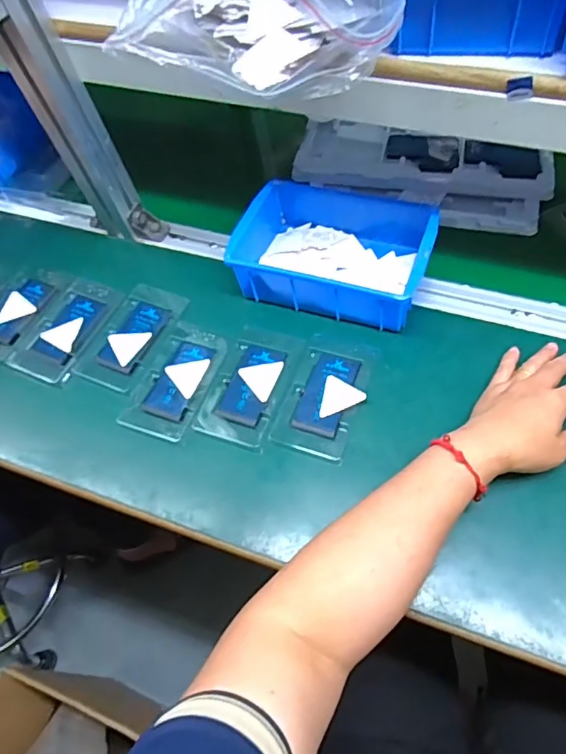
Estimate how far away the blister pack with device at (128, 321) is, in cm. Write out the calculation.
Opposite edges: (167, 291), (98, 384)
Real size ~ 12.7 cm
Size in the image = sqrt((167 - 98)**2 + (384 - 291)**2) = 116 px
Focal length ~ 510 px
Distance from the camera = focal length * real size / size in the image = 510 * 12.7 / 116 = 55.8 cm
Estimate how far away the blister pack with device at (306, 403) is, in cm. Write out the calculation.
Opposite edges: (337, 353), (302, 452)
Real size ~ 10.3 cm
Size in the image = sqrt((337 - 302)**2 + (452 - 353)**2) = 105 px
Distance from the camera = focal length * real size / size in the image = 510 * 10.3 / 105 = 50.0 cm
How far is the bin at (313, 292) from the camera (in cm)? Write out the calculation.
Opposite edges: (233, 229), (425, 274)
Real size ~ 21.6 cm
Size in the image = sqrt((425 - 233)**2 + (274 - 229)**2) = 197 px
Distance from the camera = focal length * real size / size in the image = 510 * 21.6 / 197 = 55.9 cm
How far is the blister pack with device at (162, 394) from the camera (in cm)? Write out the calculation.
Opposite edges: (201, 330), (145, 434)
Real size ~ 12.2 cm
Size in the image = sqrt((201 - 145)**2 + (434 - 330)**2) = 118 px
Distance from the camera = focal length * real size / size in the image = 510 * 12.2 / 118 = 52.7 cm
